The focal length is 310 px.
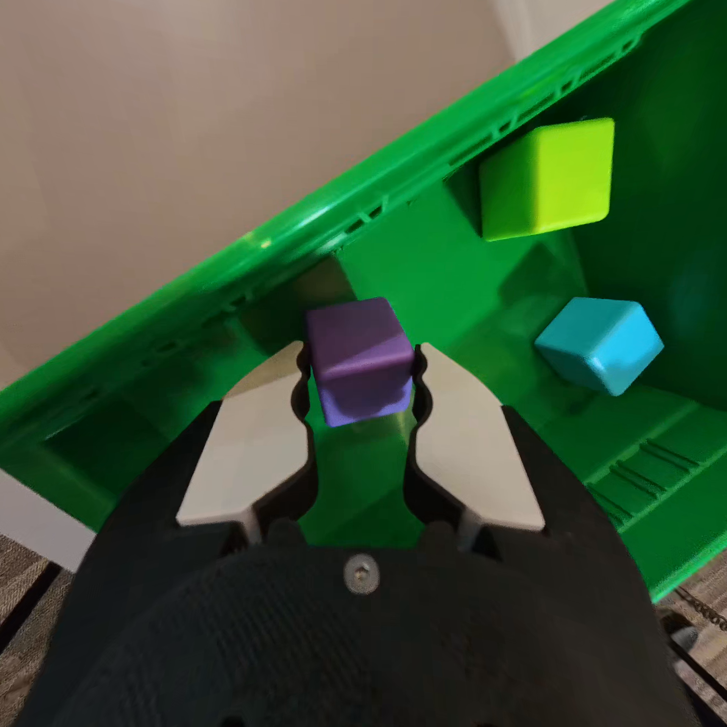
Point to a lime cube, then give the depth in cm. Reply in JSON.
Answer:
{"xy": [546, 179], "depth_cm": 13.2}

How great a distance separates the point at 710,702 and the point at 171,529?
14.569 ft

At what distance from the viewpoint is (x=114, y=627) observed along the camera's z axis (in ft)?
0.154

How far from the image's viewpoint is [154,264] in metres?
0.141

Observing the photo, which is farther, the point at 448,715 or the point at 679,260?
the point at 679,260

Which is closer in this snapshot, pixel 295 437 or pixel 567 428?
pixel 295 437

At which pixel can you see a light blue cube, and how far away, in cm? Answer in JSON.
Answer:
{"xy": [599, 344], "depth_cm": 16.7}

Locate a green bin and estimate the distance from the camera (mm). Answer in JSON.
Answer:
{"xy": [432, 283], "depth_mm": 176}

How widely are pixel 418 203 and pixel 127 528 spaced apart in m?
0.173

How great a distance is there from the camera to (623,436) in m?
0.194

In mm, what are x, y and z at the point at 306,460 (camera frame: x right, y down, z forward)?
(-14, 24, 75)

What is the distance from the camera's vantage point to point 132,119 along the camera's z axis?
126 mm

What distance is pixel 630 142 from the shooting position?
141mm

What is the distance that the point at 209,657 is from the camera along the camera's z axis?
0.041 m

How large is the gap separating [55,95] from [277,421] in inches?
6.16

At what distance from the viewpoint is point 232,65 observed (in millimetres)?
129

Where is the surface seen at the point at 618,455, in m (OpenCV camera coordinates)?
(0.156, 0.056, 0.187)

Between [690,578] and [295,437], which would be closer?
[295,437]

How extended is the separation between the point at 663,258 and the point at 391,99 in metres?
0.160

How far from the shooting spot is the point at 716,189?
12.7 cm

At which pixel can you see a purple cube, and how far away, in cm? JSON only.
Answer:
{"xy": [359, 356], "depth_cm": 12.1}
